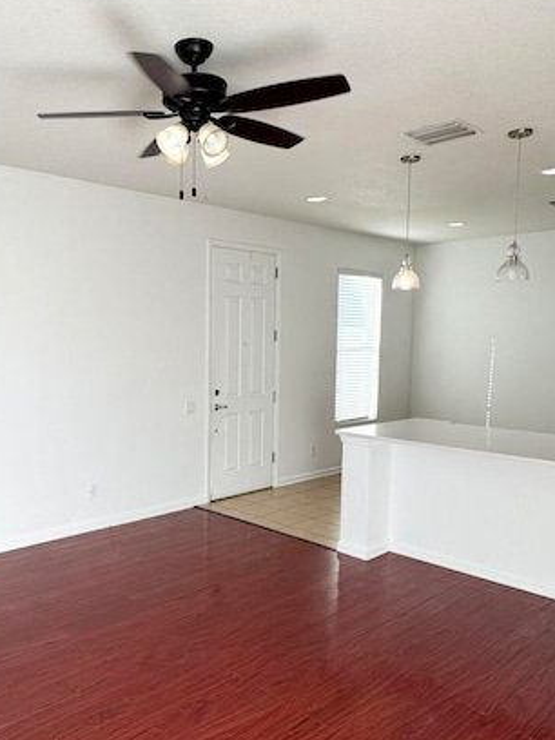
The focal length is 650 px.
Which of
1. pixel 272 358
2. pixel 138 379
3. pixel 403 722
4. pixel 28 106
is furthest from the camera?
pixel 272 358

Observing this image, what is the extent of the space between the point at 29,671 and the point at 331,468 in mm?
5169

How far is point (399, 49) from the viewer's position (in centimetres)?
298

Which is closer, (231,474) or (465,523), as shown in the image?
(465,523)

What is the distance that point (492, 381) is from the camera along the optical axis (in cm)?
836

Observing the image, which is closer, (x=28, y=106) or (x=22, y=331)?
(x=28, y=106)

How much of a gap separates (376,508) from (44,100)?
3.58 m

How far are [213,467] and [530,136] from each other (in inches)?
148

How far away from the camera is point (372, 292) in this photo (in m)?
8.40

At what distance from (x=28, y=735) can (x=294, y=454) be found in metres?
4.94

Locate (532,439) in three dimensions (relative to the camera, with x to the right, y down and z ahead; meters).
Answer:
(1.80, 0.52, 5.06)

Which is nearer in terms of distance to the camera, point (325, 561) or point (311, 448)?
point (325, 561)

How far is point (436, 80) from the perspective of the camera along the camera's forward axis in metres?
3.35

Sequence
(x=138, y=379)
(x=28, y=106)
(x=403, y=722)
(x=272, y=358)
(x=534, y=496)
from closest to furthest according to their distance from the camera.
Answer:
(x=403, y=722) → (x=28, y=106) → (x=534, y=496) → (x=138, y=379) → (x=272, y=358)

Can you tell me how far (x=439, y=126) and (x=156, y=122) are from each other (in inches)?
64.7

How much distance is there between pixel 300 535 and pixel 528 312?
4222 mm

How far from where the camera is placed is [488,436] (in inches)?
201

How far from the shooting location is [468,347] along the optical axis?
855cm

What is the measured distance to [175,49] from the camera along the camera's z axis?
9.26 ft

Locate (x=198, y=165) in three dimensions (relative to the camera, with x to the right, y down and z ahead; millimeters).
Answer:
(-599, -1456, 4714)

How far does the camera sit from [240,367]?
6.53 meters

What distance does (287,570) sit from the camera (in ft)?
15.2

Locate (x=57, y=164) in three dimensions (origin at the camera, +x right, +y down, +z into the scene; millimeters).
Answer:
(-1597, -1468, 4541)
